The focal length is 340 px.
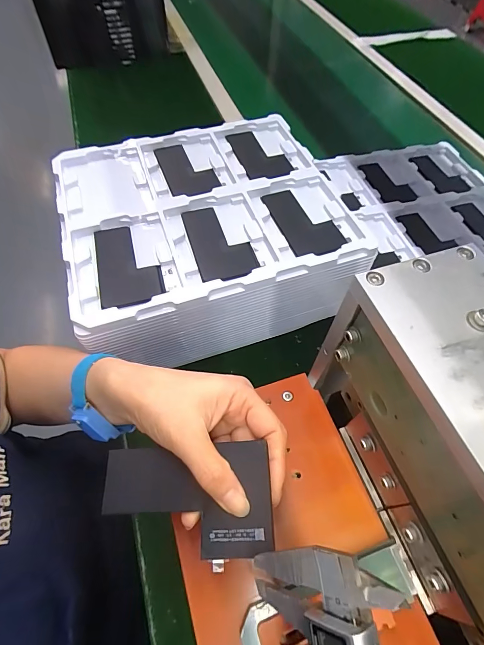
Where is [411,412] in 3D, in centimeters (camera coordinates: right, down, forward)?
(8.8, 4.7, 17.9)

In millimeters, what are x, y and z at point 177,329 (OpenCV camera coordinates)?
(-68, 7, 360)

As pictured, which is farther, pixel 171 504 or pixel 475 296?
pixel 171 504

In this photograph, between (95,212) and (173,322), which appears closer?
(173,322)

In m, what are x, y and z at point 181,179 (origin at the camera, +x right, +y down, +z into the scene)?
(-0.077, -0.180, 0.434)

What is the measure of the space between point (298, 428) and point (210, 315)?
0.477 feet

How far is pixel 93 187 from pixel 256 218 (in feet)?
0.806

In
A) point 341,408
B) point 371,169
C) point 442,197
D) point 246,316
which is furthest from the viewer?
point 371,169

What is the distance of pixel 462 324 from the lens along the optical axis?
0.173m

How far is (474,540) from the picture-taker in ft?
0.522

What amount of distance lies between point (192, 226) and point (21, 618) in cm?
34.8

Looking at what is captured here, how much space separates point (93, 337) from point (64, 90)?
153.1 centimetres

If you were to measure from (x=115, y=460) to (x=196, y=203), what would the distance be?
29.2 cm

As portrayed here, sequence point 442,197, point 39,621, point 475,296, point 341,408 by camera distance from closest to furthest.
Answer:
point 475,296
point 39,621
point 341,408
point 442,197

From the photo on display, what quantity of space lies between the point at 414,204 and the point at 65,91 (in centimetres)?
149.1

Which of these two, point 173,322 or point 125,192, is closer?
point 173,322

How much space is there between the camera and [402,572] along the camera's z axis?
0.727 ft

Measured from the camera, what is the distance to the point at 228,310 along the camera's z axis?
1.184 feet

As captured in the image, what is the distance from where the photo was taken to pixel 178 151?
46.5cm

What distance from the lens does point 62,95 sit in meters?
1.419

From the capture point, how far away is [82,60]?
0.830 metres

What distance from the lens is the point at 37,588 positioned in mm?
211

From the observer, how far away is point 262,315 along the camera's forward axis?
39.4cm
